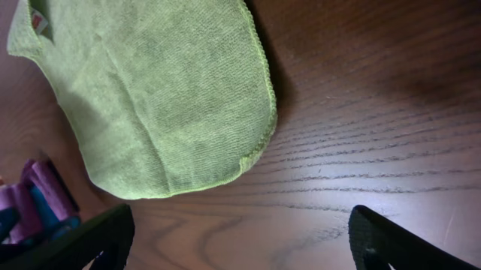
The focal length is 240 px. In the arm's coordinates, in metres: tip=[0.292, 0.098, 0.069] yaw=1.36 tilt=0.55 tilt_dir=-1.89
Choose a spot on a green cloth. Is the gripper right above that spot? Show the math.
Green cloth: at (152, 64)
Spot straight below the gripper: (304, 149)
Error right in the picture ≈ -0.136 m
Error up in the picture ≈ 0.047 m
Picture right, in the arm's axes = (cos(yaw), sin(yaw)) = (cos(1.36), sin(1.36)) = (0.209, 0.978)
Picture up, in the arm's axes = (-sin(yaw), cos(yaw)) = (-0.978, 0.209)
Move = error right * picture right + error up * picture up = -0.136 * (0.209, 0.978) + 0.047 * (-0.978, 0.209) = (-0.074, -0.123) m
New position = tip + move = (0.292, 0.098) + (-0.074, -0.123) = (0.218, -0.025) m
Length of the move = sqrt((-0.074)^2 + (-0.123)^2) = 0.144 m
Lined up (within 0.02 m)? 0.144 >= 0.02, so no
